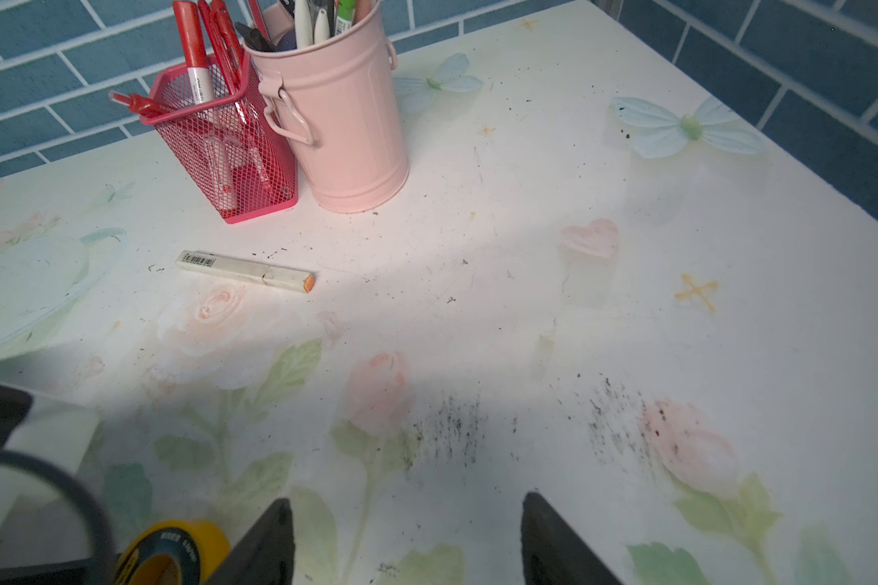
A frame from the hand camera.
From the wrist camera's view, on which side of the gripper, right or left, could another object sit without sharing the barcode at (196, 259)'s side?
right
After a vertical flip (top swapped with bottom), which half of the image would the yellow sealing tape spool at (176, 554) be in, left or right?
left
